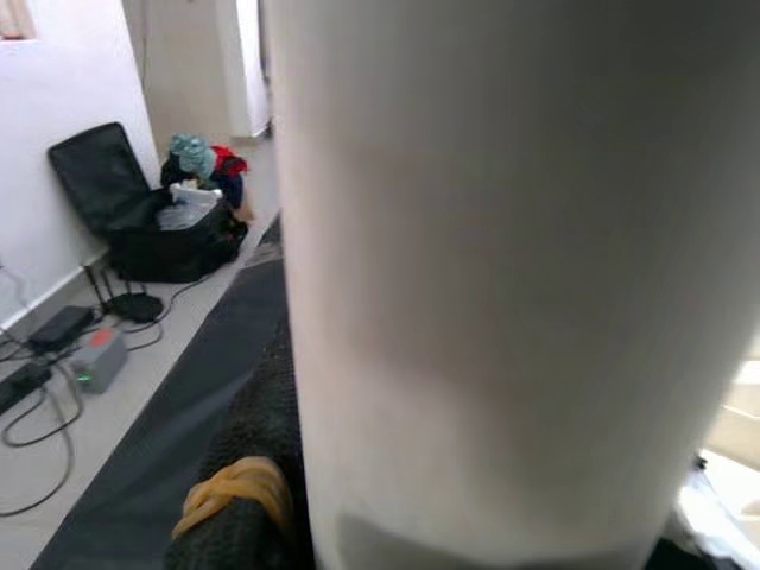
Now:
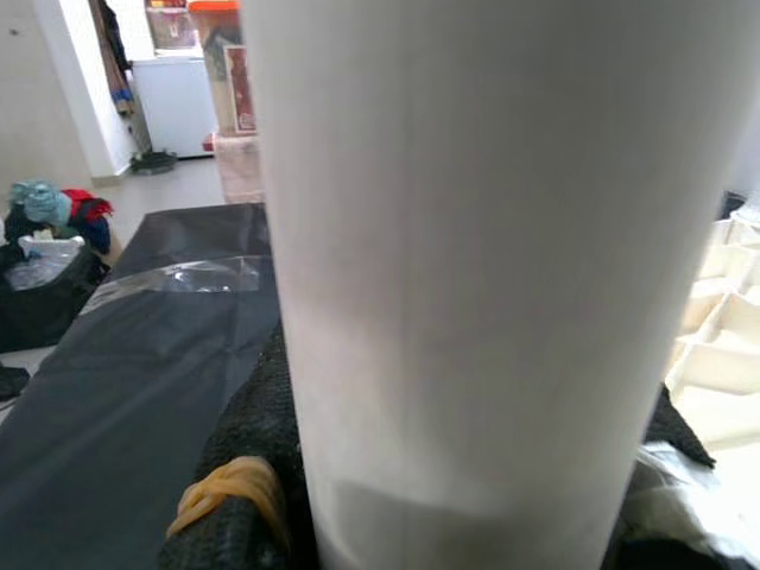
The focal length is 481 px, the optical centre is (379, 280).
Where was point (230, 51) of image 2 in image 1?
hidden
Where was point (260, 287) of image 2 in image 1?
hidden
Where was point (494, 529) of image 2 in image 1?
out of view
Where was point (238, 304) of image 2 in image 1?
hidden
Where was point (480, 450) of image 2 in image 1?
out of view
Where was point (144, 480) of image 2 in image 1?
hidden
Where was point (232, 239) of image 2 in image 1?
hidden
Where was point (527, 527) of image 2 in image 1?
out of view
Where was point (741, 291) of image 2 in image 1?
out of view
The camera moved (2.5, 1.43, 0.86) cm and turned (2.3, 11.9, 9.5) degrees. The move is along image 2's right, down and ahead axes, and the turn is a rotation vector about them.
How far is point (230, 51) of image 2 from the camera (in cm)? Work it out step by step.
Same point in image 1: hidden, so can't triangulate
Depth by eye: about 104.5 cm
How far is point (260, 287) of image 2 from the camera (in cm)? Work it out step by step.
Same point in image 1: hidden, so can't triangulate
Depth by eye: about 44.3 cm
